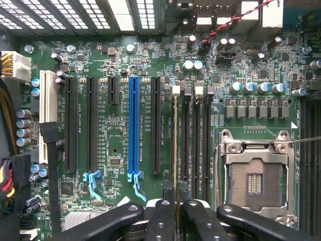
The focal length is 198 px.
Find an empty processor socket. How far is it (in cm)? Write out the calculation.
Pixel: (255, 175)
Opposite edges: (225, 173), (292, 174)
Size in the image = √((292 − 225)² + (174 − 173)²) = 67 px
Actual size ≈ 6.4 cm
Distance = focal length × actual size / size in the image = 198 × 6.4 / 67 = 18.9 cm
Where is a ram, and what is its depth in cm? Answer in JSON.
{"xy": [175, 136], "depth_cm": 18.6}
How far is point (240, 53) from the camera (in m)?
0.191
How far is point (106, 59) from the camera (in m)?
0.193
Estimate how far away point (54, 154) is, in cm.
17.9
